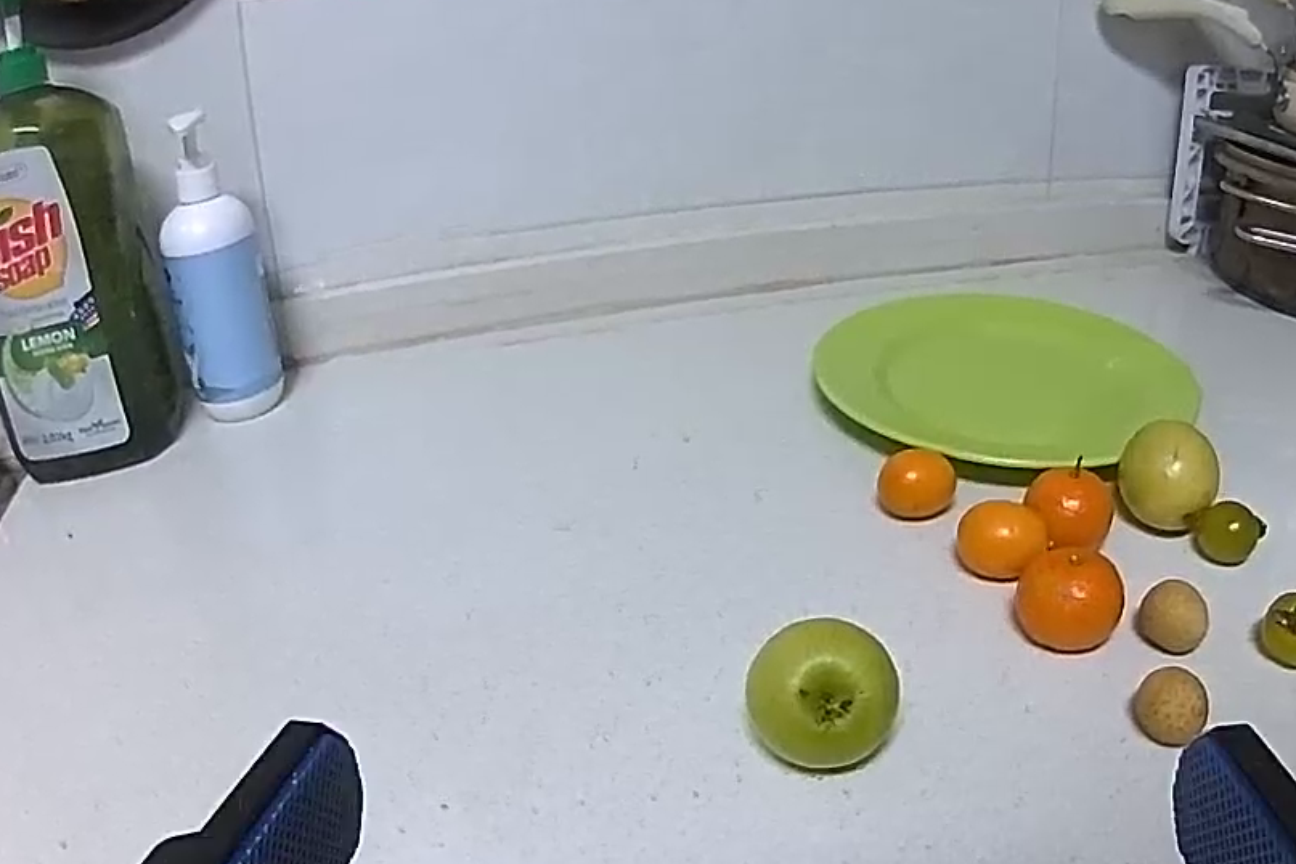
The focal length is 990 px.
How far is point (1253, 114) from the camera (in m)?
0.713
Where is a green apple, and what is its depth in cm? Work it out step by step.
Location: (819, 689)
Edges: (745, 694), (898, 694)
Size in pixels = 898 - 745 = 153 px
Real size ≈ 4.8 cm
Depth = focal length · real size / size in pixels = 990 · 4.8 / 153 = 31.1 cm
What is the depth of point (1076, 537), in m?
0.407
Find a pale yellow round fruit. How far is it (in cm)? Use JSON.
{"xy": [1166, 471], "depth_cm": 41.6}
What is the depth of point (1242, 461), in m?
0.495
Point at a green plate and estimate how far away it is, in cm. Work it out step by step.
Location: (980, 378)
Edges: (812, 366), (1199, 398)
Size in pixels = √((1199 - 812)² + (398 - 366)²) = 388 px
Real size ≈ 22.1 cm
Depth = focal length · real size / size in pixels = 990 · 22.1 / 388 = 56.4 cm
